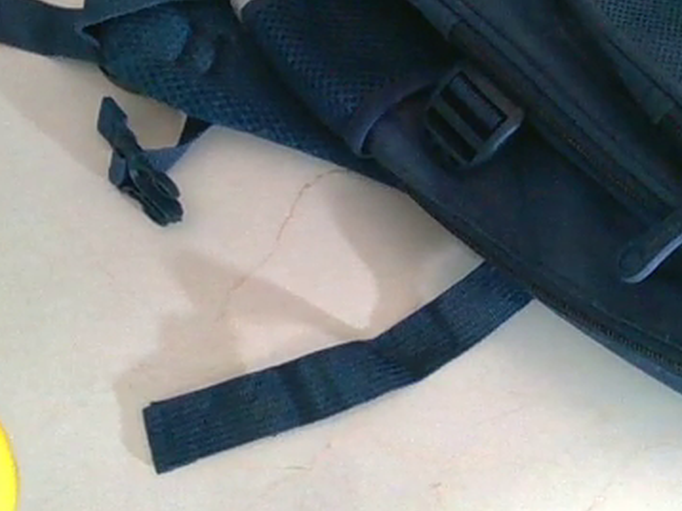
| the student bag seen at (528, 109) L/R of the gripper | right |
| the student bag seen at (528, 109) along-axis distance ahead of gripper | 173 millimeters |
